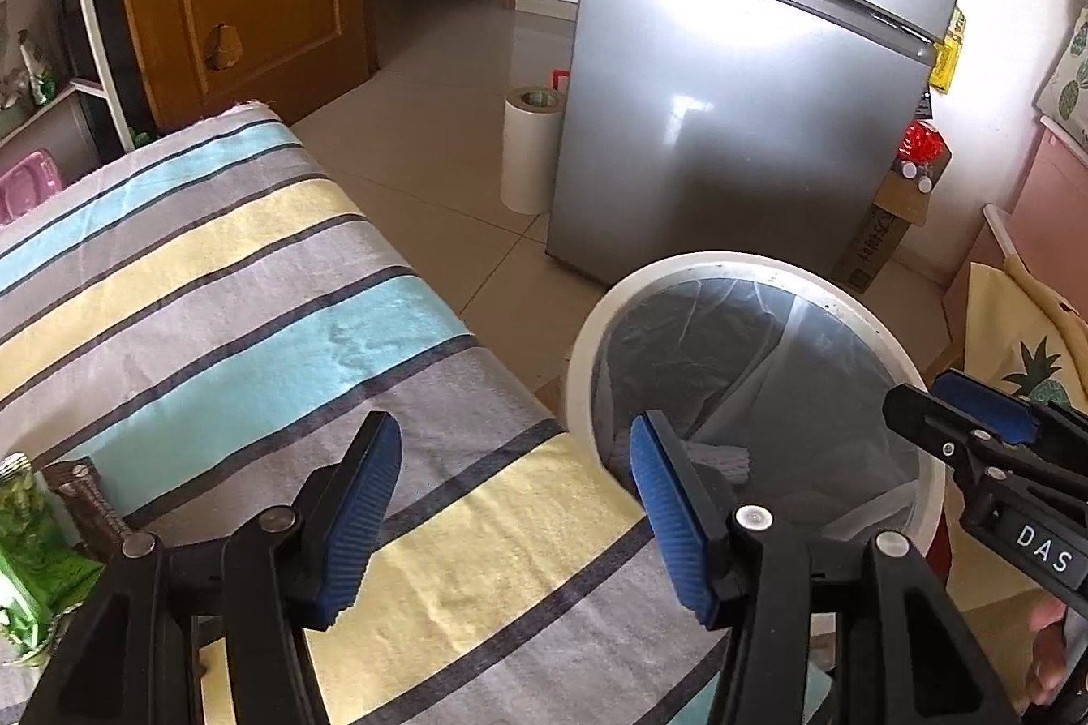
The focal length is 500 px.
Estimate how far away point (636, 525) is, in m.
0.154
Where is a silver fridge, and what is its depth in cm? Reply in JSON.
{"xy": [784, 124], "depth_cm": 56.2}
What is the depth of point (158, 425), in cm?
16.0
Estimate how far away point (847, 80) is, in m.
0.479
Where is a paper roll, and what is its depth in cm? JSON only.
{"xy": [531, 113], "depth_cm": 89.9}
